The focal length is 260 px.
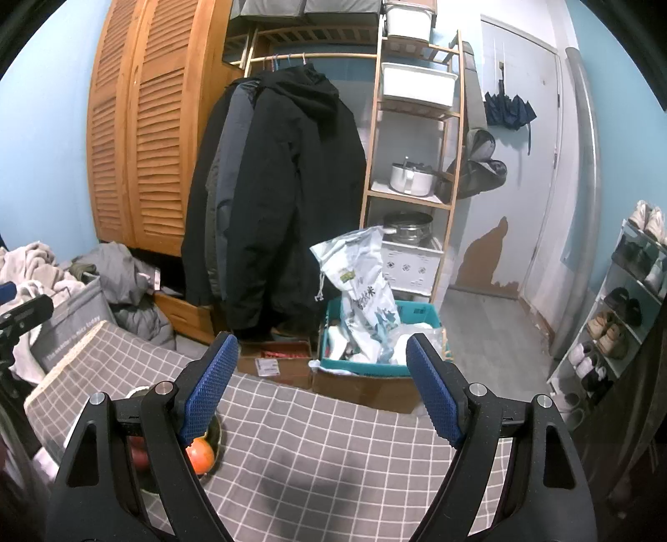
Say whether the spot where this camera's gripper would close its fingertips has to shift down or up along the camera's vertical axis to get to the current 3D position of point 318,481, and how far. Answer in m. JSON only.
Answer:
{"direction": "down", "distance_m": 0.314}

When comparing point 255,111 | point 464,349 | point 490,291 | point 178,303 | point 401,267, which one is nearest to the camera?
point 255,111

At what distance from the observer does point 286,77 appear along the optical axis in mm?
556

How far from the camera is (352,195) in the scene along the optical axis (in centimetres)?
82.6

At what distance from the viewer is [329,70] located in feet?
2.833

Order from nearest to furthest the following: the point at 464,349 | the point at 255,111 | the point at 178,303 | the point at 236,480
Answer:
1. the point at 236,480
2. the point at 255,111
3. the point at 178,303
4. the point at 464,349

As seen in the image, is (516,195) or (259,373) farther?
(516,195)

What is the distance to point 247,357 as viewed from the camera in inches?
32.41

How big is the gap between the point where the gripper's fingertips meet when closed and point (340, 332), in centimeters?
61.9

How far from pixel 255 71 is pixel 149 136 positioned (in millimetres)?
464

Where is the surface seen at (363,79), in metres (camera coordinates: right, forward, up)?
(0.172, 0.861, 0.807)

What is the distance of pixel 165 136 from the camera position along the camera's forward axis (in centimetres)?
65.2

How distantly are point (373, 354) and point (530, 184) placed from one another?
5.198 feet

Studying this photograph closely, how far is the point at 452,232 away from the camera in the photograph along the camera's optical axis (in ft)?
3.472

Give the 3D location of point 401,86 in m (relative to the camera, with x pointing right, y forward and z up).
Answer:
(0.230, 0.584, 0.533)

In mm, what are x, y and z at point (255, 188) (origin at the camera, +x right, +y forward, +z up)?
(-167, 606, 203)

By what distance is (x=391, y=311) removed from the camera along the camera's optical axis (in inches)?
29.76

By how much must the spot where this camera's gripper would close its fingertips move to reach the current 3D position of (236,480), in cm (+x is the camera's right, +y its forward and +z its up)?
(-13.7, 16.0, -29.6)

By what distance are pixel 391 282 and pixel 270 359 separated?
19.09 inches

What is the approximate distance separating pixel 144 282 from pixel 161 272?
7.46 inches

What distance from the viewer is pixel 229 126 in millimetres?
597

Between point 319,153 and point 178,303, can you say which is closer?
point 319,153

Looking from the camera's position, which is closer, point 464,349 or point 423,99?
point 423,99

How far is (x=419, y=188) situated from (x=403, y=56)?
598 millimetres

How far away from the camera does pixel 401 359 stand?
0.625 m

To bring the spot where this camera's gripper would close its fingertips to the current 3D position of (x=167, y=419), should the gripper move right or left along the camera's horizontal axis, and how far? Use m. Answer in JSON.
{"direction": "left", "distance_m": 0.046}

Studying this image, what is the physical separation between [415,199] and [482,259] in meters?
1.139
